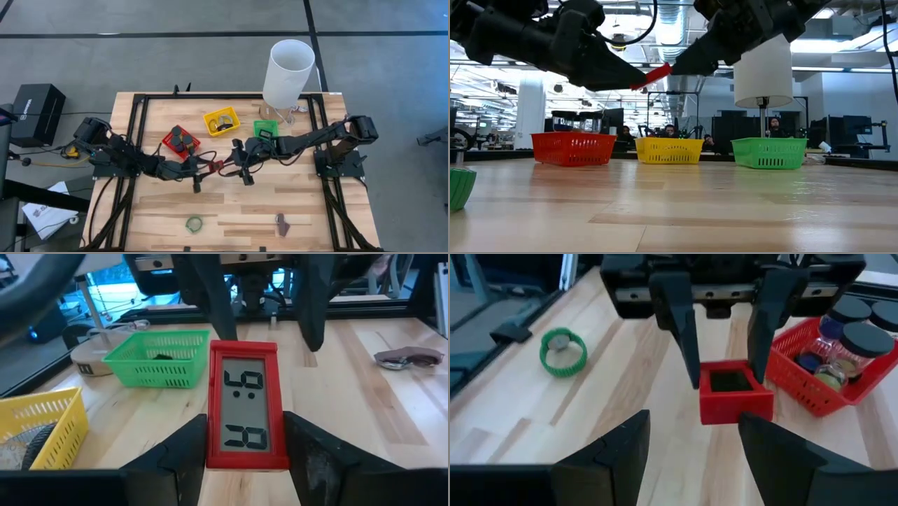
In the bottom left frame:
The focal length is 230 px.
<question>Looking at the red block at (246, 405), how wide is it in cm?</question>
<answer>approximately 3.4 cm</answer>
<question>How long is the red block at (246, 405), measured along its longest visible side in cm?</question>
<answer>approximately 6.0 cm</answer>
